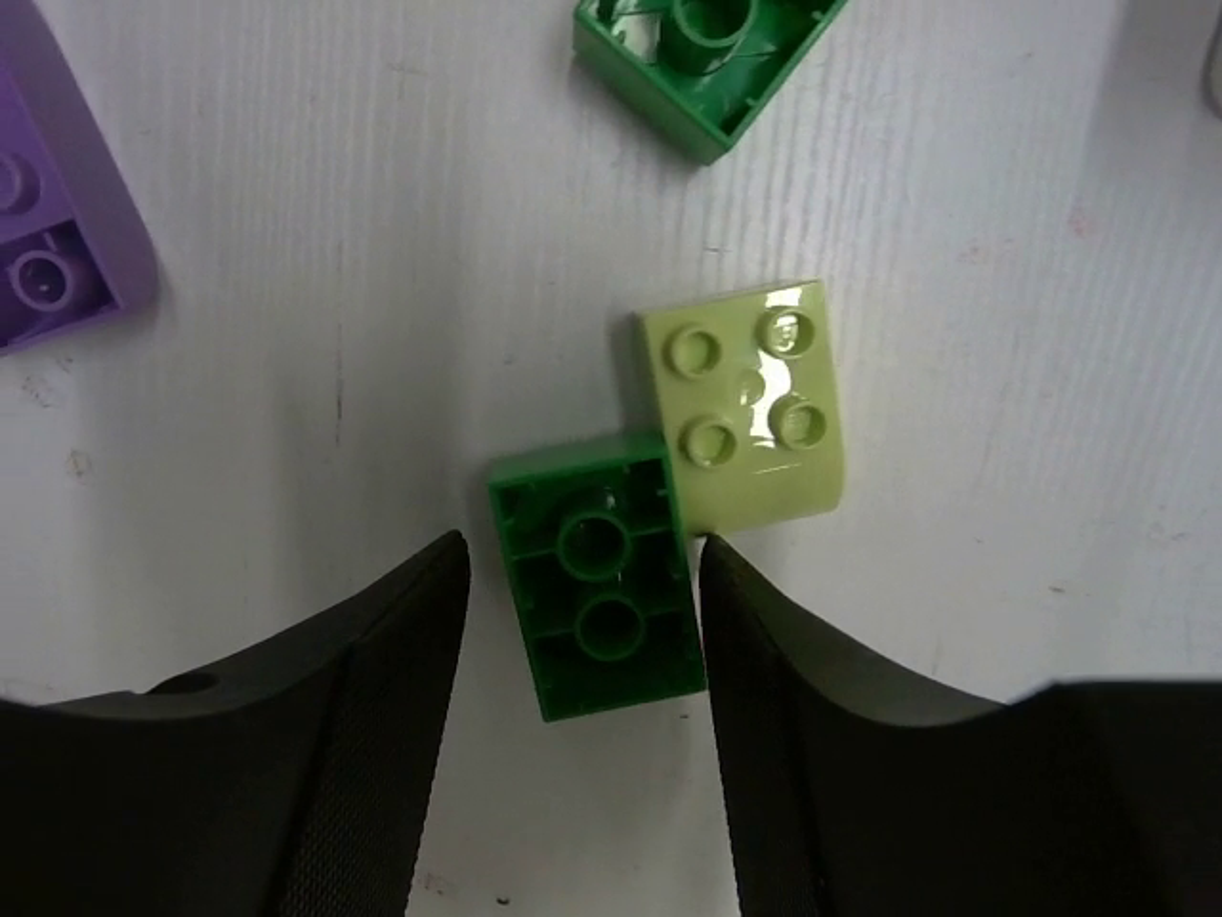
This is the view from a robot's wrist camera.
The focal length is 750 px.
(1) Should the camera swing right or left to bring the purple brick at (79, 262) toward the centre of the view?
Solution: left
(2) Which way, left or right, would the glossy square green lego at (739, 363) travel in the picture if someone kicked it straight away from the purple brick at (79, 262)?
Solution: right
